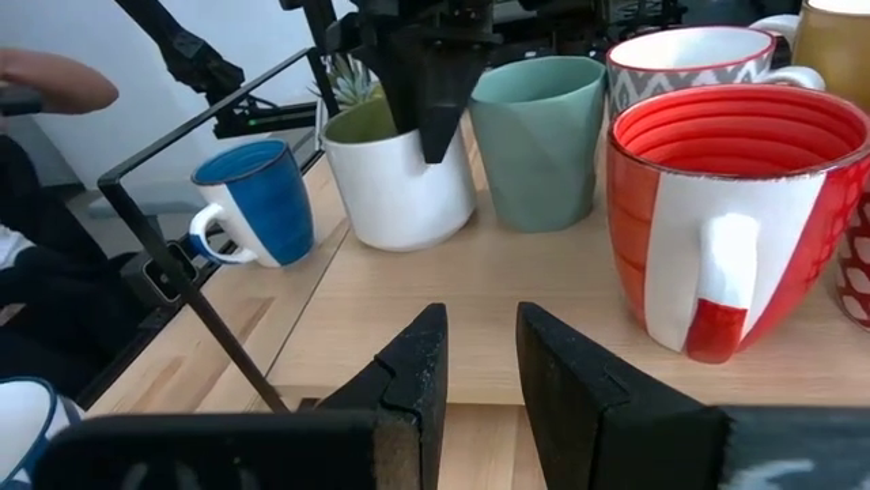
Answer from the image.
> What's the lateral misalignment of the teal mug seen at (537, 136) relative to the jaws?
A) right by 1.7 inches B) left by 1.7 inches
A) right by 1.7 inches
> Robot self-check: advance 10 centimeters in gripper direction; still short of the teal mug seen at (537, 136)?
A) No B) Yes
B) Yes
